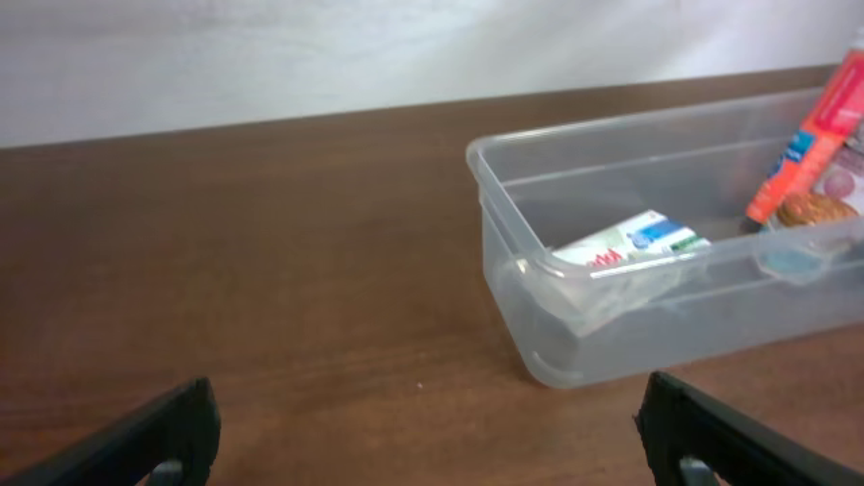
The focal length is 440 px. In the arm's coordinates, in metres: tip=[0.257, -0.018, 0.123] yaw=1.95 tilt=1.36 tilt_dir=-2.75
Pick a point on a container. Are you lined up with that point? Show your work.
Container: pixel (679, 162)
Spot straight below the gripper: below the image
Gap right in the image ≈ 0.166 m
Gap up in the image ≈ 0.215 m
Image right, in the arm's axes = (cos(yaw), sin(yaw)) = (cos(1.95), sin(1.95)) = (-0.370, 0.929)
Image up, in the arm's axes = (-sin(yaw), cos(yaw)) = (-0.929, -0.370)
Move = gap right × image right + gap up × image up = 0.166 × (-0.370, 0.929) + 0.215 × (-0.929, -0.370) = (-0.261, 0.075) m
New position = tip + move = (0.257, -0.018) + (-0.261, 0.075) = (-0.004, 0.057) m
Length of the move = √((-0.261)² + 0.075²) = 0.272 m
Lined up (within 0.02 m)? 0.272 ≥ 0.02, so no
